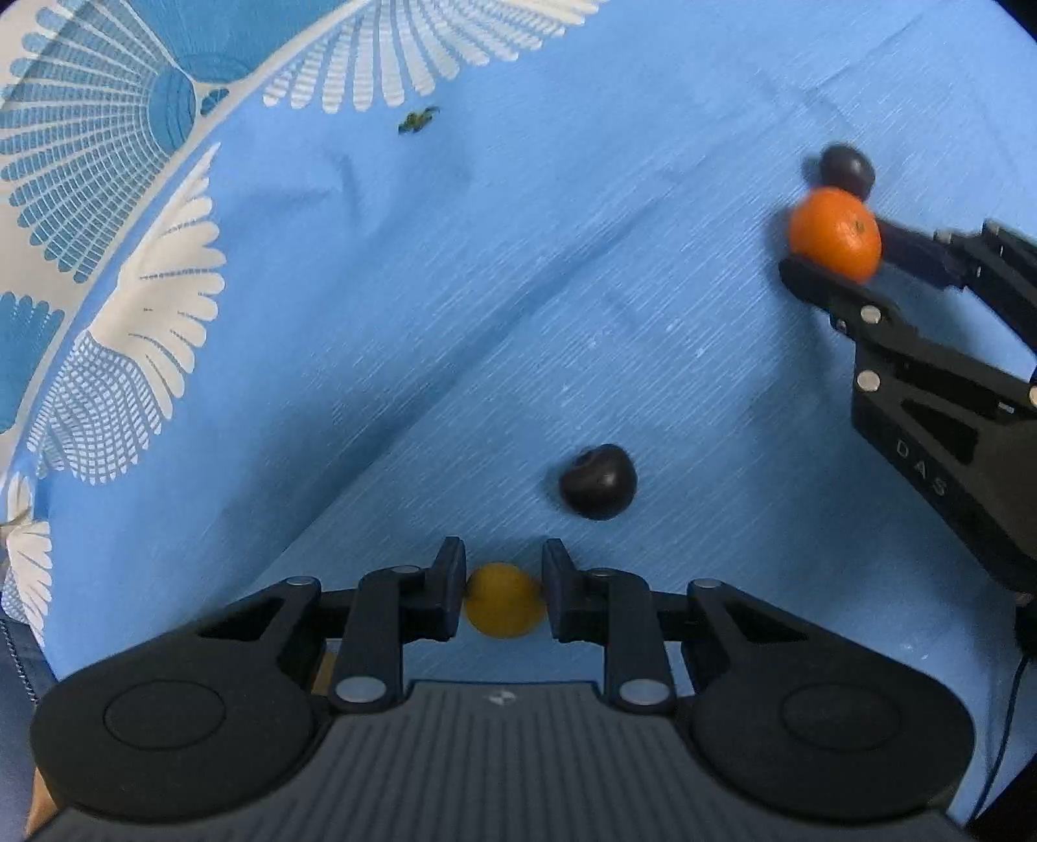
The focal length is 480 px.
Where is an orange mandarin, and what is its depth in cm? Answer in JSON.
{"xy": [837, 234], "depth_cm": 13.0}
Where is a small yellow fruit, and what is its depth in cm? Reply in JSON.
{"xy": [504, 601], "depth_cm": 15.1}
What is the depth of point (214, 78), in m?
0.19
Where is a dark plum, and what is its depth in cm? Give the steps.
Position in the image: (598, 482)
Edge pixels: (560, 496), (636, 472)
Apparent span = √((636 - 560)² + (496 - 472)²) = 80 px
Real span ≈ 2.5 cm
Depth = focal length · real span / apparent span = 480 · 2.5 / 80 = 15.0 cm
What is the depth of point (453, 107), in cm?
18.3
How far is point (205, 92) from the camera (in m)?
0.19
